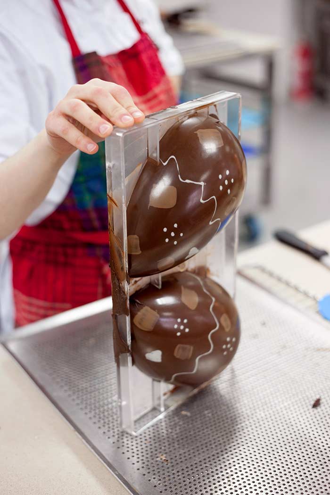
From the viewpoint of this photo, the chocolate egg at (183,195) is 99 centimeters away.
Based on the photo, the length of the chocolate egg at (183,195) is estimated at 19 centimeters.
